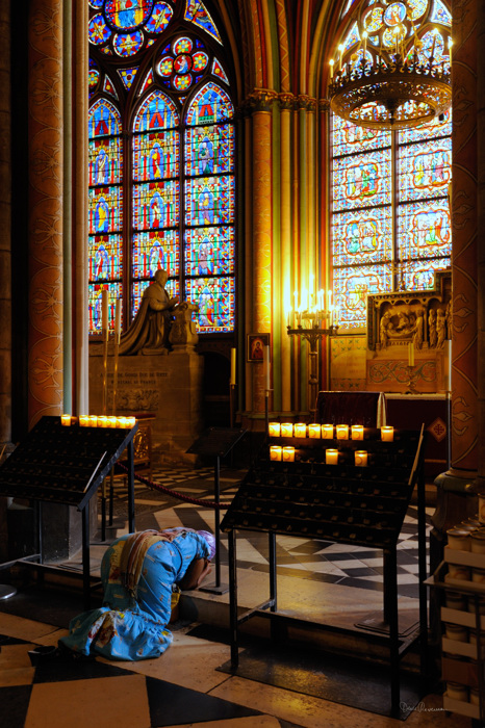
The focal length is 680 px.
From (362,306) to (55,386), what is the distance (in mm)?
7596

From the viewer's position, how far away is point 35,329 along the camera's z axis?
6.25 m

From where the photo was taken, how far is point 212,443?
191 inches

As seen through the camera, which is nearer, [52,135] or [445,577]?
[445,577]

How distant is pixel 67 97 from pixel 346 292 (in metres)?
7.32

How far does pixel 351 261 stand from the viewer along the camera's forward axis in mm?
12883

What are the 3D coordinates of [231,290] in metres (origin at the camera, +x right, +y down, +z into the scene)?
(-0.22, -1.49, 13.87)

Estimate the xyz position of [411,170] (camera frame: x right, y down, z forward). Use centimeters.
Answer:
(306, -352, 1240)

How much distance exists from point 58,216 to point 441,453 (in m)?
5.43

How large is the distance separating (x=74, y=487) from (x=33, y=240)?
8.54 feet

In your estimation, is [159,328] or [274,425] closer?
[274,425]

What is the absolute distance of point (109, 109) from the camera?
1523cm

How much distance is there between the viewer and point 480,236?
3834 mm

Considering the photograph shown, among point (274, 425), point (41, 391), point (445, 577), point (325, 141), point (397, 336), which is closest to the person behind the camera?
point (445, 577)

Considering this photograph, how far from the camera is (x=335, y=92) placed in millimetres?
7641

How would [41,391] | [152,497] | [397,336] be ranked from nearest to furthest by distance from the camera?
[41,391], [152,497], [397,336]

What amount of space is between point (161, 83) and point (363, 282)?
20.9 ft

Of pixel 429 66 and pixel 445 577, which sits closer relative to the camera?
pixel 445 577

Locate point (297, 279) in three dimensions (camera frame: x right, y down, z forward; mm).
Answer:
(1006, -1562, 12602)

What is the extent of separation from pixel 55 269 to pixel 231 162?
8.56m

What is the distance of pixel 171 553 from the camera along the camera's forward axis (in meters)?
4.44

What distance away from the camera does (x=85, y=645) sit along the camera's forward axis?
3.96 metres

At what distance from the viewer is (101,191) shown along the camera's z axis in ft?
49.9
